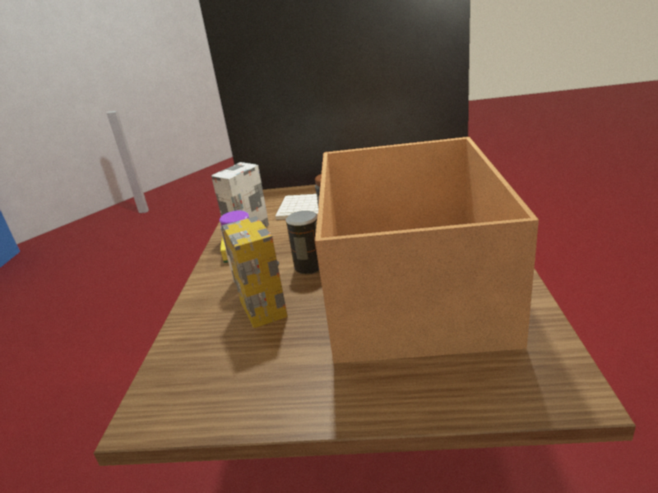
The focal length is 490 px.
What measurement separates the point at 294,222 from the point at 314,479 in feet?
2.860

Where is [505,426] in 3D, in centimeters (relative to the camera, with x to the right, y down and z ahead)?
(22.8, 23.2, 63.6)

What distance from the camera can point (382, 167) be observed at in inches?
40.72

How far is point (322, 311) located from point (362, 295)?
0.204 m

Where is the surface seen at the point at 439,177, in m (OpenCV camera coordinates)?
(0.234, -0.147, 1.042)

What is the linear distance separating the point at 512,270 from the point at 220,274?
0.624 m

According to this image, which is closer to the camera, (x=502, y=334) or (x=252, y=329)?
(x=502, y=334)

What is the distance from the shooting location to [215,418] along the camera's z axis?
706mm

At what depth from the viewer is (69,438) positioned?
1.700 meters

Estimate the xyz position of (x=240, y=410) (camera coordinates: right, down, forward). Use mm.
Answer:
(-128, 238, 714)

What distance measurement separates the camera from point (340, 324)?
74.3cm

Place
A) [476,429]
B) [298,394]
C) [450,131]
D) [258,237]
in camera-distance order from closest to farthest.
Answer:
1. [476,429]
2. [298,394]
3. [258,237]
4. [450,131]

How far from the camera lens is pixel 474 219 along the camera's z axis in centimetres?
99.4

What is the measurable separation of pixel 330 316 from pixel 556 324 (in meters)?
0.373

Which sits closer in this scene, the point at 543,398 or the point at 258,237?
the point at 543,398

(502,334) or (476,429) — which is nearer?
(476,429)

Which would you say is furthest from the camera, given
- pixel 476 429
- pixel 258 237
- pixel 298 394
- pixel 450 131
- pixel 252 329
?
pixel 450 131

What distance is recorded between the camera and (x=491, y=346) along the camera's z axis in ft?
2.483

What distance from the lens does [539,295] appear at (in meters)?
0.873

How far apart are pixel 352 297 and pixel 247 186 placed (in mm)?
561

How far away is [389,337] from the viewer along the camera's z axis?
0.753m

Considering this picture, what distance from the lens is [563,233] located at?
2544mm

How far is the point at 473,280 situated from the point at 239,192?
64.9 cm
